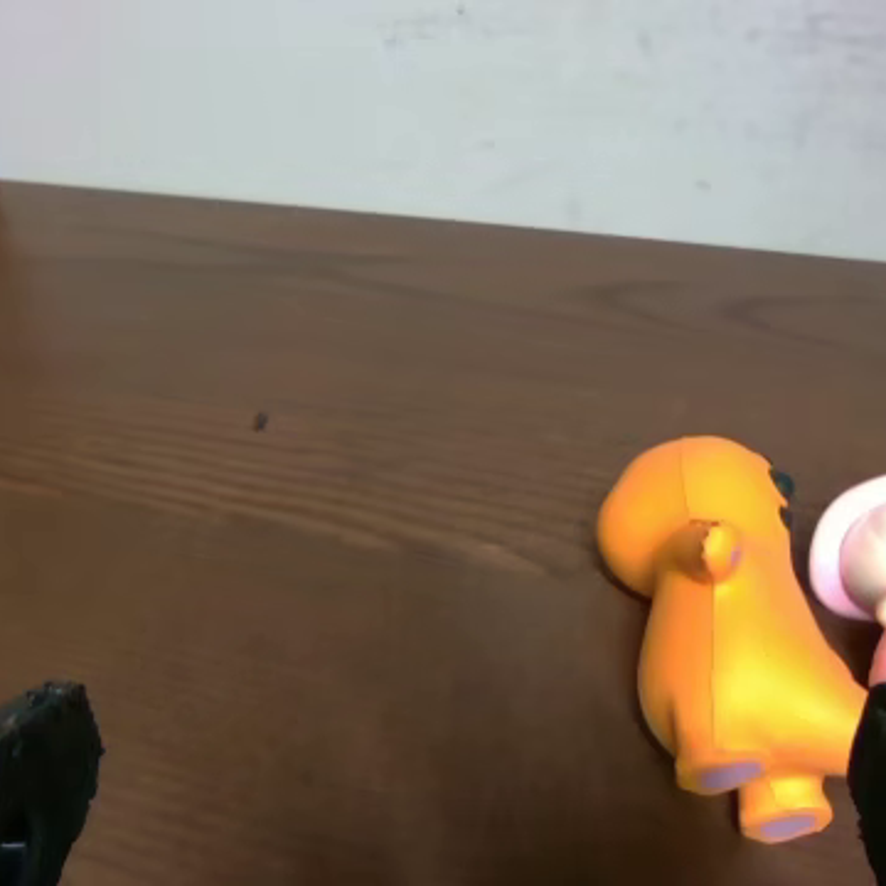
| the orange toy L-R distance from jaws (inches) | 3.2 to the right |
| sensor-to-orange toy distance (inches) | 8.8 |
